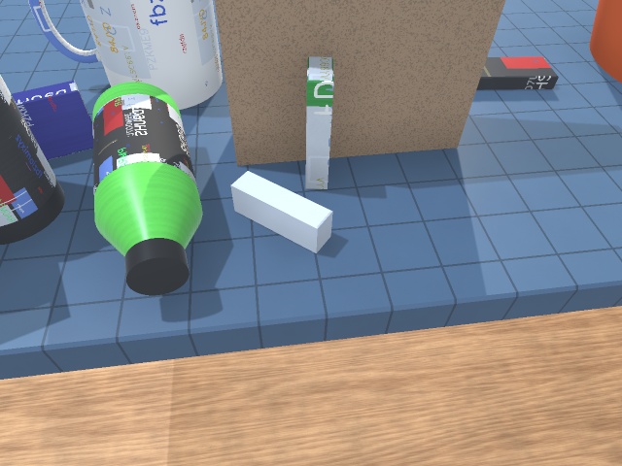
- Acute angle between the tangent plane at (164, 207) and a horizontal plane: 40 degrees
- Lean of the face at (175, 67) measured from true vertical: 1 degree
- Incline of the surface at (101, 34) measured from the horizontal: 89 degrees
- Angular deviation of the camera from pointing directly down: 41 degrees
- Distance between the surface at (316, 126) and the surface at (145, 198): 10.7 cm
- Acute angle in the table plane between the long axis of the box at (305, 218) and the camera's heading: 58 degrees
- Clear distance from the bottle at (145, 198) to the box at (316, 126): 7.0 cm
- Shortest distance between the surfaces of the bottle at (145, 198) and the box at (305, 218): 2.0 cm
